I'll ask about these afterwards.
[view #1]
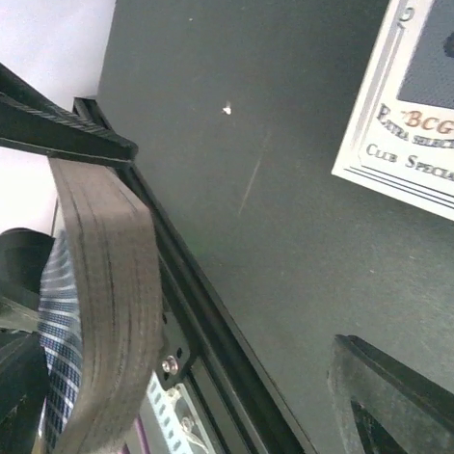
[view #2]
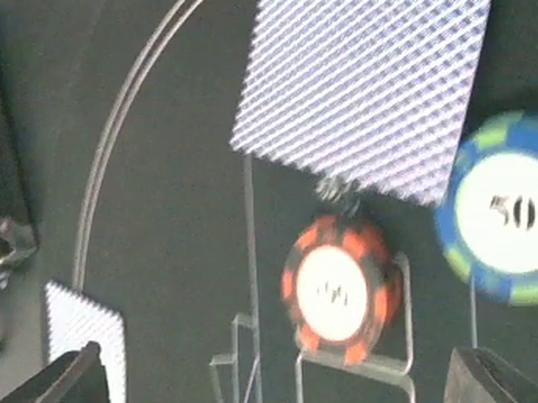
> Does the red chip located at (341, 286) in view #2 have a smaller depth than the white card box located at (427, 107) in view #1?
no
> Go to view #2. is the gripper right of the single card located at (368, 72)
no
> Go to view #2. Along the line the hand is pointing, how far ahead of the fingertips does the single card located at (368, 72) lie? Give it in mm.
100
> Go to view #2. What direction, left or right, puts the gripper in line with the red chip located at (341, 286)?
right
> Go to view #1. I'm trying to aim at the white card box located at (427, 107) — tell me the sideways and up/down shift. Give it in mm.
85 to the right, 51 up
